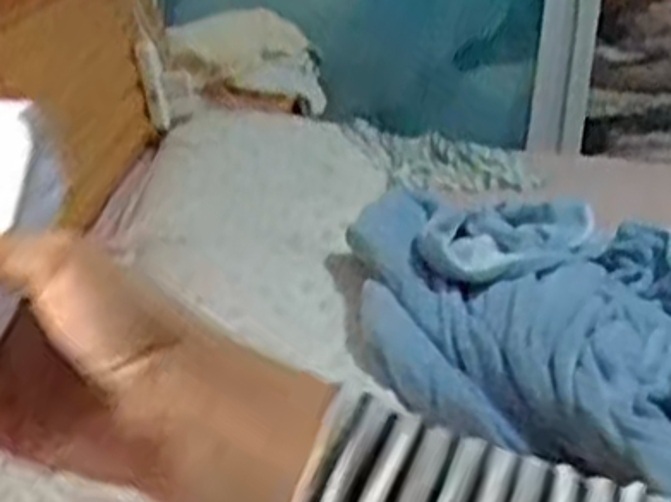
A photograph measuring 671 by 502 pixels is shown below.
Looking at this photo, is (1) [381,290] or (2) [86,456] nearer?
(2) [86,456]

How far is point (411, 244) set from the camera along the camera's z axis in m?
1.678

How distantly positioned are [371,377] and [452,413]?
107 millimetres

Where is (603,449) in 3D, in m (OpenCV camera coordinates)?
(0.292, 0.217, 1.325)

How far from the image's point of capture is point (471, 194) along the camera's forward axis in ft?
7.776

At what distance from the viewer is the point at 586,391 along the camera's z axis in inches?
53.30

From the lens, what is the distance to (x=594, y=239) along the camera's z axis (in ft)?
5.586

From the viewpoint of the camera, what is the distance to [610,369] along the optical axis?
4.613ft

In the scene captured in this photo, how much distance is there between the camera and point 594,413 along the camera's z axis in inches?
52.02

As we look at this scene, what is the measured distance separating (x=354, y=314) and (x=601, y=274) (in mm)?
349

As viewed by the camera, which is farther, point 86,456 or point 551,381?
point 551,381

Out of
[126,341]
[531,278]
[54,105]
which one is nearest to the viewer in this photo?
[126,341]

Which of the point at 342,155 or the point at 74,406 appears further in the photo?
the point at 342,155

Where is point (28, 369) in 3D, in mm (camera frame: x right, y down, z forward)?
(-107, 41, 425)

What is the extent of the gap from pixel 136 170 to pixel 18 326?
1933 millimetres

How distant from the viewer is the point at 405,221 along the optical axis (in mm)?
1753

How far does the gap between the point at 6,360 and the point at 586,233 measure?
134.7 cm

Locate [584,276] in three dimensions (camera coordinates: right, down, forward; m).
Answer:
(0.321, 0.033, 1.574)

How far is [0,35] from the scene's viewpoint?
203.7 centimetres

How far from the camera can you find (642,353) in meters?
1.435

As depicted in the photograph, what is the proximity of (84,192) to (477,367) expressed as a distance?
102.9cm

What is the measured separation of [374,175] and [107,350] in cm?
184.3

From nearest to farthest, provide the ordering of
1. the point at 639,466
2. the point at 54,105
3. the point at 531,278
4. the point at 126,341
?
the point at 126,341 < the point at 639,466 < the point at 531,278 < the point at 54,105
